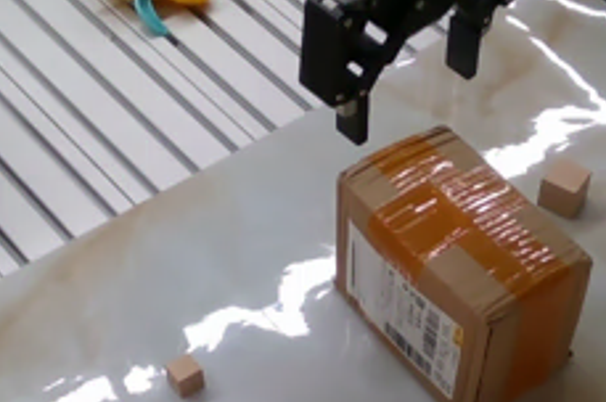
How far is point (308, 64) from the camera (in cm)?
67.1
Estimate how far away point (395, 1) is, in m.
0.658
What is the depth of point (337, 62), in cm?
65.4
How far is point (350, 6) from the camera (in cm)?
63.6
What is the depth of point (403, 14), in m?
0.660
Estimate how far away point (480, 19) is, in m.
0.722
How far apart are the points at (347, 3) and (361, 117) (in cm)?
7.8
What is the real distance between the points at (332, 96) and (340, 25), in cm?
4.5
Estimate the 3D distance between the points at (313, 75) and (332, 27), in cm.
4.1
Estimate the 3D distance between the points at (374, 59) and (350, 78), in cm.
1.7
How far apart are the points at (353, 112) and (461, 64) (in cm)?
9.4
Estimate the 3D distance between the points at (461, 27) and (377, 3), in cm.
10.2
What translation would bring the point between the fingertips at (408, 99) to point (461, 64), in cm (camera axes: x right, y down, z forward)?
3.3, -2.4, 1.3
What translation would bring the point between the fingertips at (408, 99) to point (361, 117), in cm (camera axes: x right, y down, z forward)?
-2.8, 1.9, -4.0
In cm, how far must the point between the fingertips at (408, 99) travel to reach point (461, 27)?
5.3
